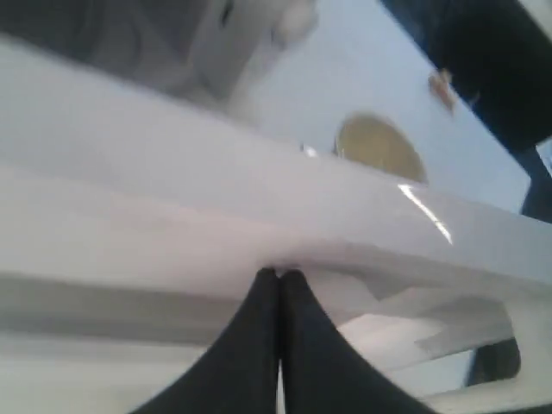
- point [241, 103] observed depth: 48.1 cm.
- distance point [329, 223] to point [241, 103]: 38.9 cm.
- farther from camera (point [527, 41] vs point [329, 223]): Point [527, 41].
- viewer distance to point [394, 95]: 65.5 cm.
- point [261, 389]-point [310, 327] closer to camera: Point [261, 389].
